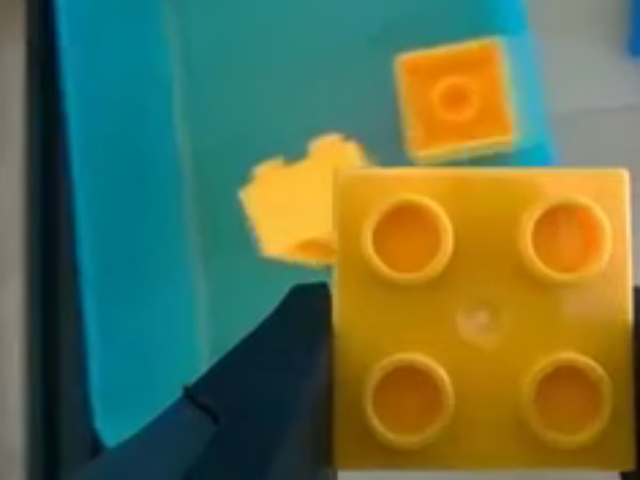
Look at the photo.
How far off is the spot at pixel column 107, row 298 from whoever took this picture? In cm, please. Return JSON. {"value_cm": 27.1}
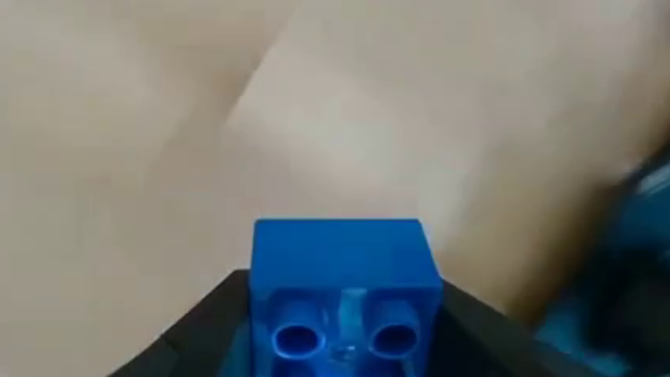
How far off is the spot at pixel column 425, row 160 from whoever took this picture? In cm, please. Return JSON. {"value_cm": 23.3}
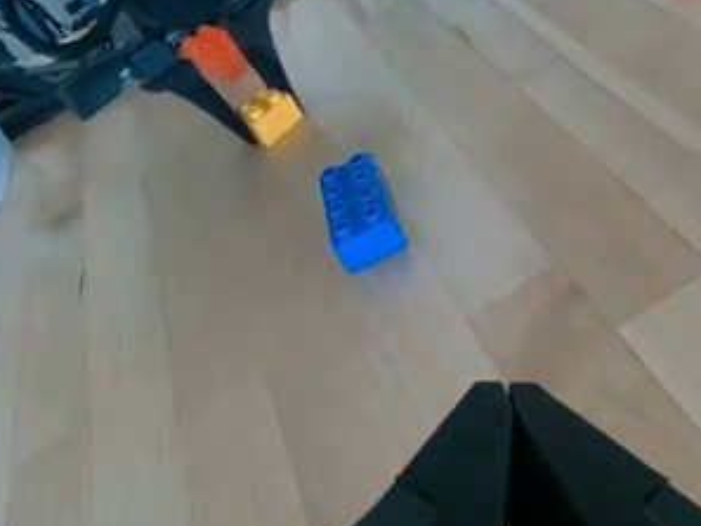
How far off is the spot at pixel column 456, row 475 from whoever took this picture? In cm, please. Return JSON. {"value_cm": 7.3}
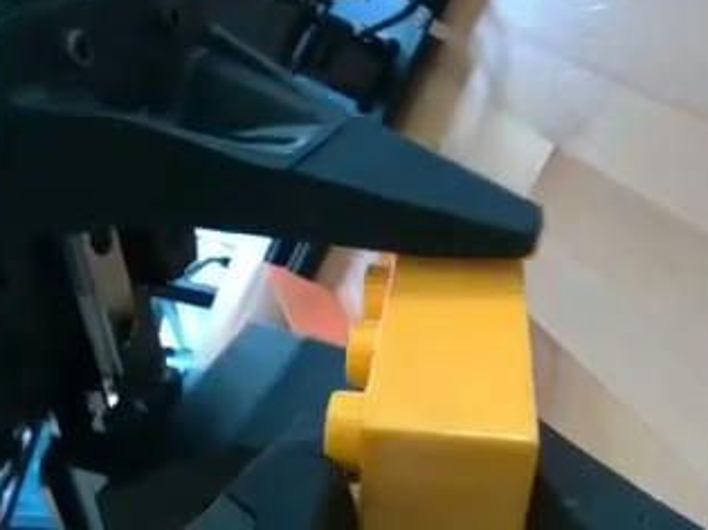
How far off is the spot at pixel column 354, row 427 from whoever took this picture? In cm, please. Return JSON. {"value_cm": 8.4}
